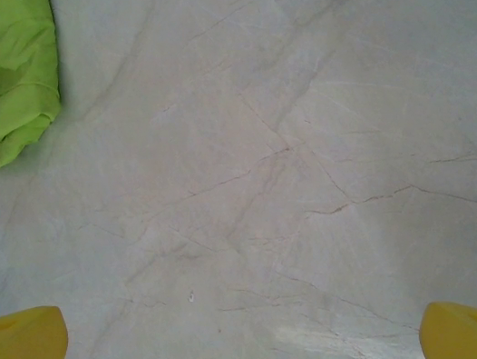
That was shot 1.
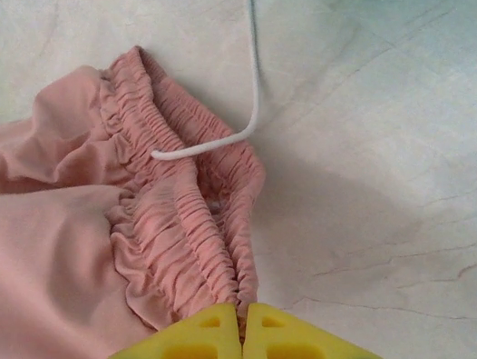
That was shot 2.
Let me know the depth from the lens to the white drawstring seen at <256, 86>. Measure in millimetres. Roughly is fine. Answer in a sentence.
It's roughly 250 millimetres from the lens.
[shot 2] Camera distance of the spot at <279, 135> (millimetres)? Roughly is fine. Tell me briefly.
241 millimetres, roughly.
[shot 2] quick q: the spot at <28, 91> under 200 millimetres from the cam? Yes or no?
no
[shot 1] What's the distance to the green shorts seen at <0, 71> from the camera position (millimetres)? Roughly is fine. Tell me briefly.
Depth: 426 millimetres.
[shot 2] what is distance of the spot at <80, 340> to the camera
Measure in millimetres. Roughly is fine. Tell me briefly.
Maybe 173 millimetres.
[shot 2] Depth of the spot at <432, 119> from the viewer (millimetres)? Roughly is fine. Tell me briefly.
Roughly 194 millimetres from the viewpoint.
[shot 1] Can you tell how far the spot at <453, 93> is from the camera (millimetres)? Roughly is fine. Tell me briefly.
188 millimetres or so.
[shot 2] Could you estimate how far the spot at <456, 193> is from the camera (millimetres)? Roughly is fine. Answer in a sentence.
The spot at <456, 193> sits about 188 millimetres away.
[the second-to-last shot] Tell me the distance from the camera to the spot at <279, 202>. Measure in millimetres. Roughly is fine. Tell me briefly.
254 millimetres, roughly.
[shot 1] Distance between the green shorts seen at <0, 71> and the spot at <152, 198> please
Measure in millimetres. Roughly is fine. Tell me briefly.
Estimated: 270 millimetres.
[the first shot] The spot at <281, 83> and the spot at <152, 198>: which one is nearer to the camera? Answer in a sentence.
The spot at <281, 83> sits closer.
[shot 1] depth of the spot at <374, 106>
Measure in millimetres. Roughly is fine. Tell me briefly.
212 millimetres.
